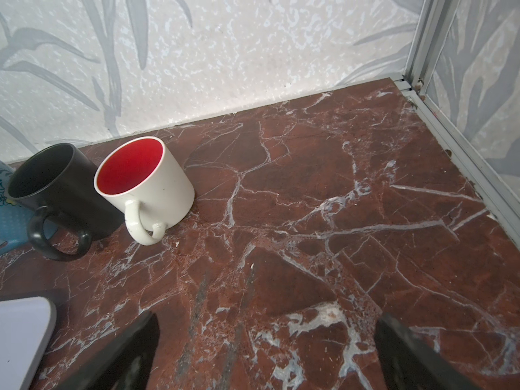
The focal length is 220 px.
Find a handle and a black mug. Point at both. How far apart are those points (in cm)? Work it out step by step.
Handle: at (138, 232), depth ≈ 22.5 cm
Black mug: at (51, 184), depth ≈ 23.2 cm
Offset in the image plane ≈ 10.6 cm
Depth offset = 23.2 - 22.5 = 0.7 cm
Straight-line distance = sqrt(offset in the image plane^2 + depth offset^2) = sqrt(10.6^2 + 0.7^2) = 10.6 cm
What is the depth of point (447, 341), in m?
0.172
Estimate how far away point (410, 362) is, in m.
0.070
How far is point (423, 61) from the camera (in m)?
0.363
